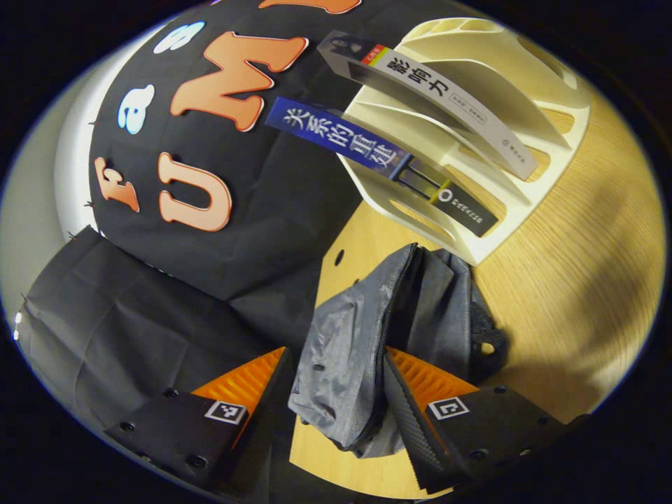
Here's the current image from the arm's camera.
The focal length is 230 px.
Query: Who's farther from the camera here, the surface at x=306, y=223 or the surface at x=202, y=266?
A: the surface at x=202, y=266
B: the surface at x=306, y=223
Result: A
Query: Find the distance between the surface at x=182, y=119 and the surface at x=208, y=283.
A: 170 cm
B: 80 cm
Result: B
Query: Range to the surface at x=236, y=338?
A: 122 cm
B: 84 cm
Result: B
